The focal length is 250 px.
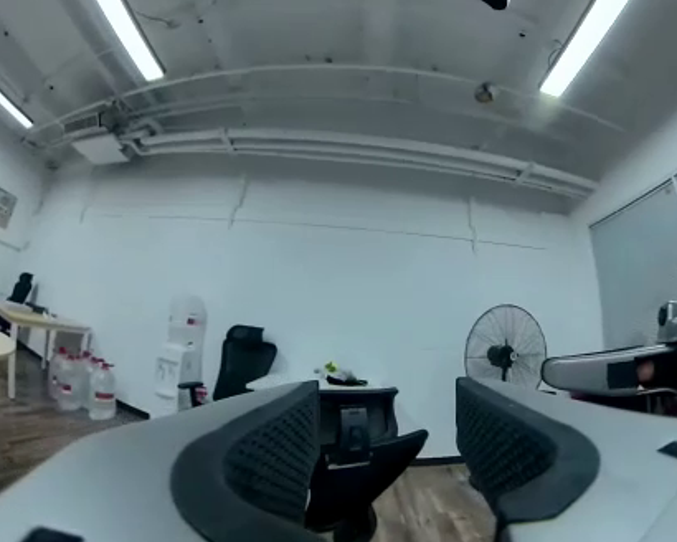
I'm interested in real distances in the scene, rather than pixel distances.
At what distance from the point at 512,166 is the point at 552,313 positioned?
5.749 feet

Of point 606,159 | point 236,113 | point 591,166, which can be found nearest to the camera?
point 606,159

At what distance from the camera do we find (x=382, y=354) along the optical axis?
7.451 ft

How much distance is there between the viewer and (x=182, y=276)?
2651 millimetres

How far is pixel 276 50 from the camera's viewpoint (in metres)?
2.38

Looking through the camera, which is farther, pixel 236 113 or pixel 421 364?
pixel 236 113

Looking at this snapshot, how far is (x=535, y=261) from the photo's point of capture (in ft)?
7.90

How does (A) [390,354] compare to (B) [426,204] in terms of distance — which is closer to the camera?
(A) [390,354]

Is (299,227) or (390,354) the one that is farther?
(299,227)

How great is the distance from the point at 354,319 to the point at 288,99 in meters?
2.51

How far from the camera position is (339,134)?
2.23 metres

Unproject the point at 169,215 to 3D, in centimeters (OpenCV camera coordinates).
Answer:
(-213.8, -66.2, 291.4)

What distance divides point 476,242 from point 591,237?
1564mm

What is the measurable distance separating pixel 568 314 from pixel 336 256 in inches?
111.07

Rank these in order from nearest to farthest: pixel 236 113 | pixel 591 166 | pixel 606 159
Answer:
pixel 606 159 → pixel 591 166 → pixel 236 113

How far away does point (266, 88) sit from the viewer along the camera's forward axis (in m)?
2.74

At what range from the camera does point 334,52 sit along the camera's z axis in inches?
92.36

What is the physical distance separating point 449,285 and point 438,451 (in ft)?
5.48

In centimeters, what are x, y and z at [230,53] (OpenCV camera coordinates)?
(-134.8, -243.1, 227.3)

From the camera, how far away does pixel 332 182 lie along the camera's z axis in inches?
113.53

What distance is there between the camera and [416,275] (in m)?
2.48

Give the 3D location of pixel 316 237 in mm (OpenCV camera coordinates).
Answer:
(-241, -359, 2675)

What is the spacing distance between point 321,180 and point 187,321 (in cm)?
207.4
